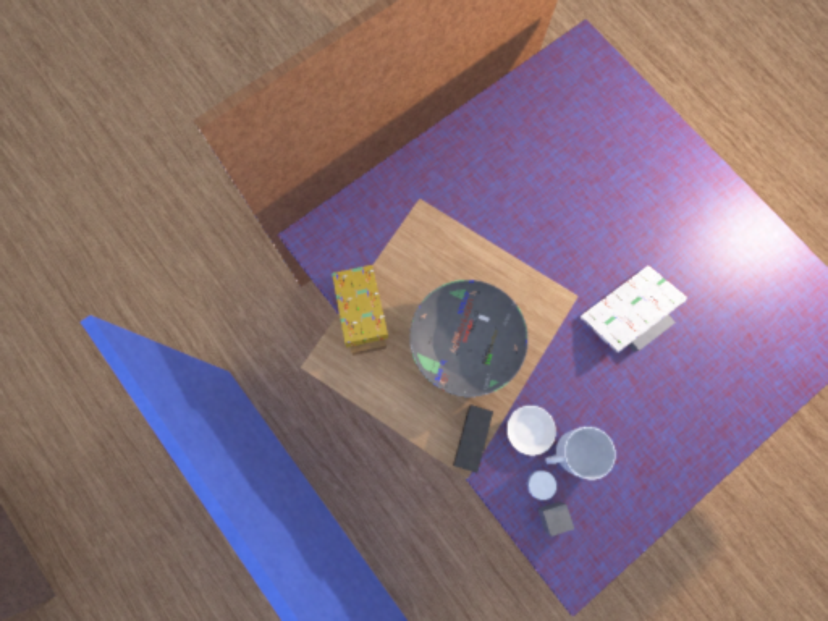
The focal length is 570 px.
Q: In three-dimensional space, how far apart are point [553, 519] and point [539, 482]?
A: approximately 3 in
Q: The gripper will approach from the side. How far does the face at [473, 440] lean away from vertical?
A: approximately 89 degrees
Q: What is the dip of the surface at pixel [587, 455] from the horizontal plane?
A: approximately 1 degree
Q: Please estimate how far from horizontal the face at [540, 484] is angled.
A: approximately 1 degree
